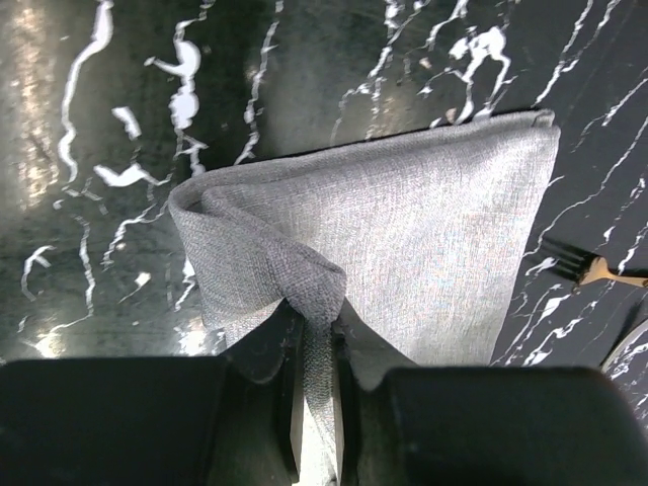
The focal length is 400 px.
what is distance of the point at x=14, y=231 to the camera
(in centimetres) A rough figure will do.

14

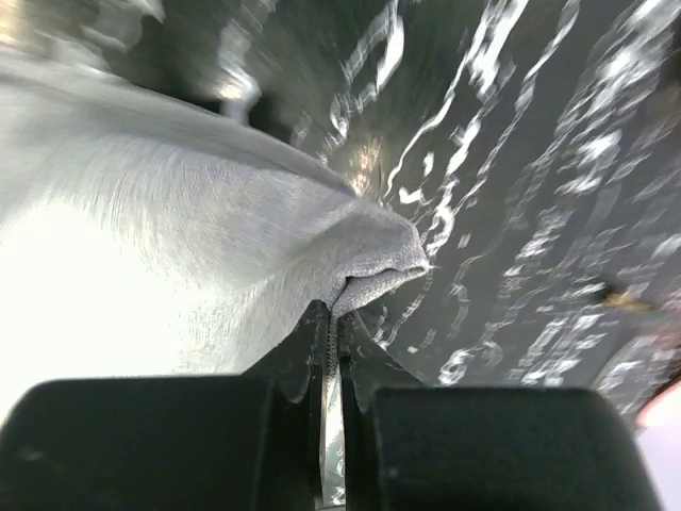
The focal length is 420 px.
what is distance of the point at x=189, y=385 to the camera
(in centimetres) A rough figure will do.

3

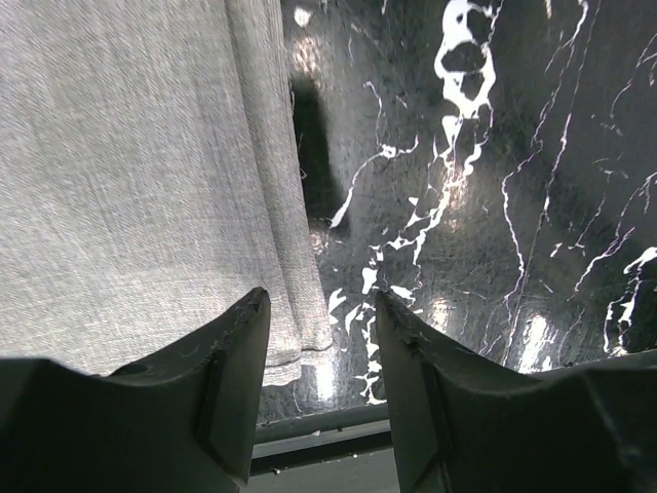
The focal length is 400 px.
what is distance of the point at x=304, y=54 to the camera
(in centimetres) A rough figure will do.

14

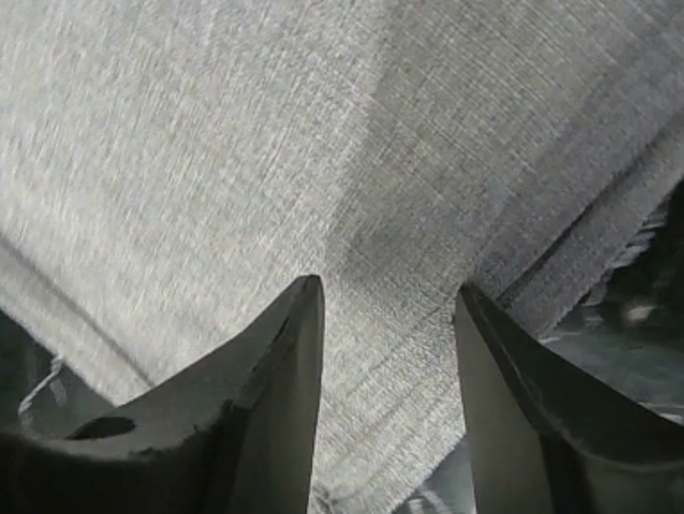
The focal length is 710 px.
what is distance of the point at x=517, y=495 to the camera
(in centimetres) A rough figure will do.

8

